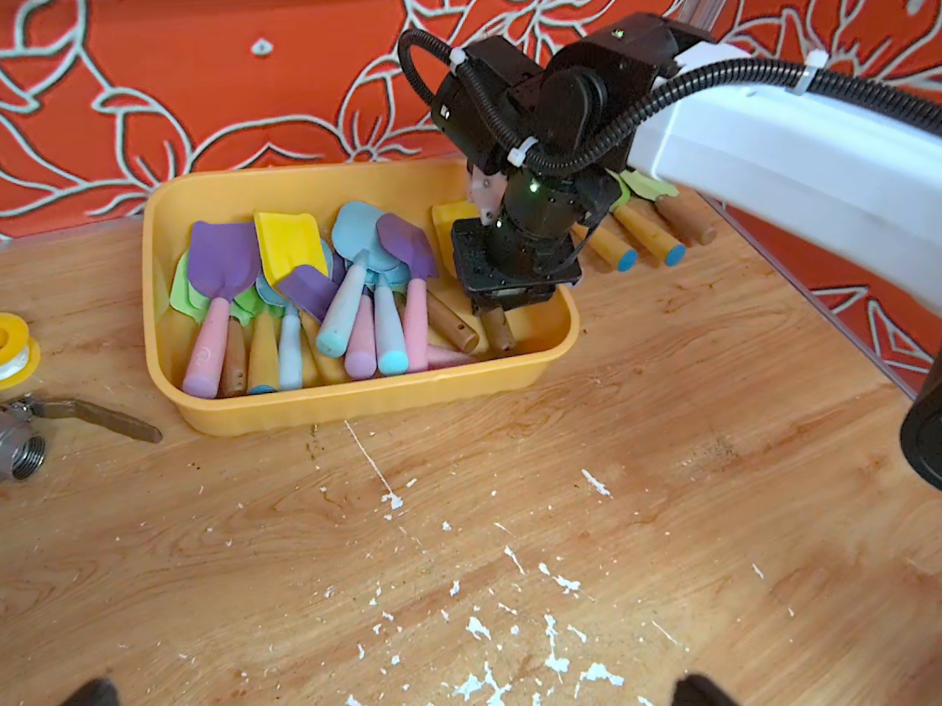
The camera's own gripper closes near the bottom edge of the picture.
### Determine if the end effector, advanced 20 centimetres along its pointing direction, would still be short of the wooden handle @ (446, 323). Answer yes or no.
yes

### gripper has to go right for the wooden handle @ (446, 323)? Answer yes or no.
yes

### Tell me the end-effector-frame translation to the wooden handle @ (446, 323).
right: 5.1 centimetres, then down: 10.0 centimetres, then forward: 42.8 centimetres

